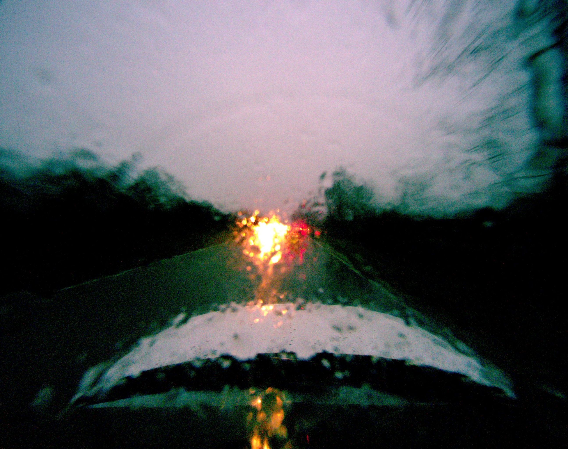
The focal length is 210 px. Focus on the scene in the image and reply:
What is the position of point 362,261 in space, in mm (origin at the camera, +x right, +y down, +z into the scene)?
(3037, 1550, 8701)

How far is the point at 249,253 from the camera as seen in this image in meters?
11.3

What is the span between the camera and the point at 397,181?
12.6m

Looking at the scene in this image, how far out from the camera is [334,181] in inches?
1025

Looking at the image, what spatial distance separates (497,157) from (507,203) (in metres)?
1.90

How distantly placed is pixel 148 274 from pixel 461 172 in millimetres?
11872

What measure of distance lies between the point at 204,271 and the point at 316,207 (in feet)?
146

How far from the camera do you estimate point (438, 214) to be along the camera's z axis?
9194 millimetres

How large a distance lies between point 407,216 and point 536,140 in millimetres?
7636

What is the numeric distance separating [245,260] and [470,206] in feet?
27.1

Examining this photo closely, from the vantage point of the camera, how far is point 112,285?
219 inches

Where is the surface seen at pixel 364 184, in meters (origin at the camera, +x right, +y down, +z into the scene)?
(6.93, -3.46, 19.30)

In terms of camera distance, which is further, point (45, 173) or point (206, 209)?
point (206, 209)

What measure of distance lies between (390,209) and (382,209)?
1899mm

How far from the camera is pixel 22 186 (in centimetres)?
889

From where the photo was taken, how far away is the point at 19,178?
8.95 metres

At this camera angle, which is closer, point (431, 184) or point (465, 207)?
point (465, 207)

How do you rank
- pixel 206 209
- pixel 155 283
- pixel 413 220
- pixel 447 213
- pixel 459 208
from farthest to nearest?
pixel 206 209
pixel 413 220
pixel 447 213
pixel 459 208
pixel 155 283

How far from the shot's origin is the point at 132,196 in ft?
48.5

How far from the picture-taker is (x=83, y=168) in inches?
559

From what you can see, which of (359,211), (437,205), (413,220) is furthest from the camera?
(359,211)

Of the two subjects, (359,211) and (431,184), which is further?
(359,211)

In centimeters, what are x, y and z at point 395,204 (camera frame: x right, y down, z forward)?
(626, -106, 1240)
